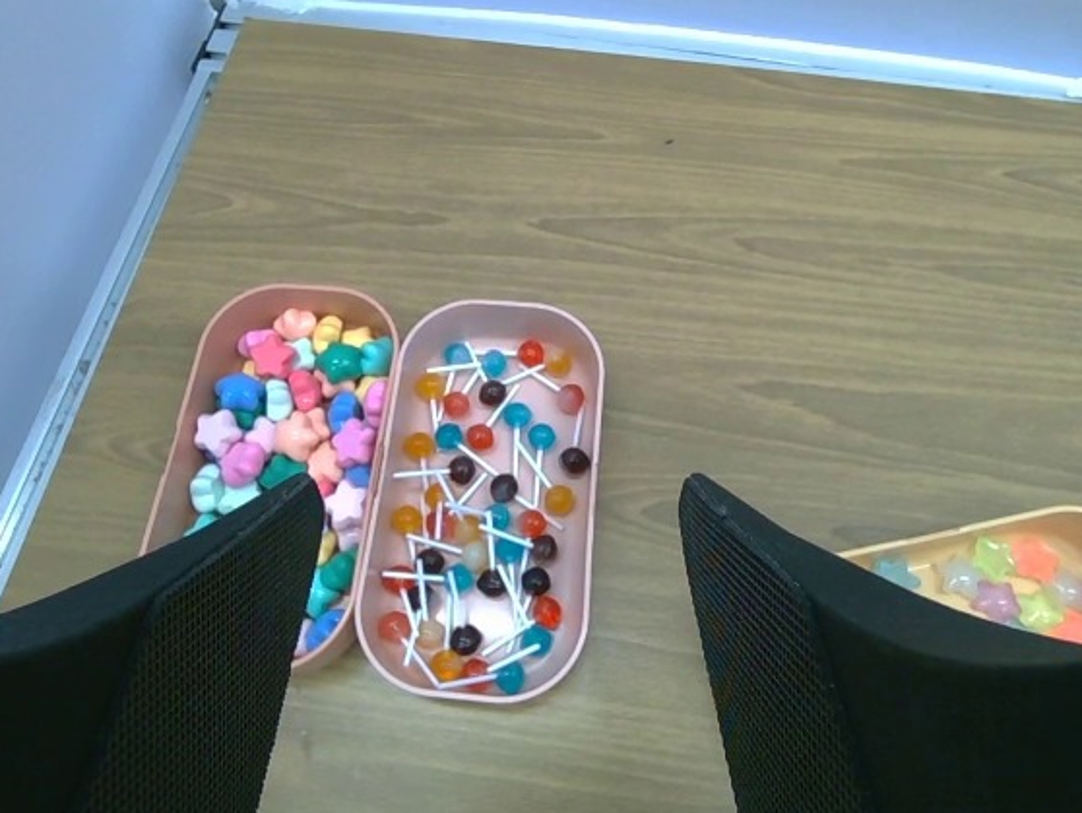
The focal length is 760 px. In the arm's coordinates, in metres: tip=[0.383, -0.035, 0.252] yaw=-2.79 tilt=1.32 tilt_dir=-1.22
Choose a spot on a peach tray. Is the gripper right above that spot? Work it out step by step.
Peach tray: pixel (491, 325)
Going straight down, the gripper lands at: (522, 644)
Error right in the image ≈ -0.016 m
Error up in the image ≈ 0.160 m
Image right, in the arm's axes = (cos(yaw), sin(yaw)) = (cos(-2.79), sin(-2.79)) = (-0.939, -0.344)
Image up, in the arm's axes = (-sin(yaw), cos(yaw)) = (0.344, -0.939)
Move = error right · image right + error up · image up = -0.016 · (-0.939, -0.344) + 0.160 · (0.344, -0.939) = (0.070, -0.145) m
Goal = tip + move = (0.383, -0.035) + (0.070, -0.145) = (0.453, -0.180) m
Distance to move = √(0.070² + (-0.145)²) = 0.161 m
Lined up (within 0.02 m)? 0.161 ≥ 0.02, so no
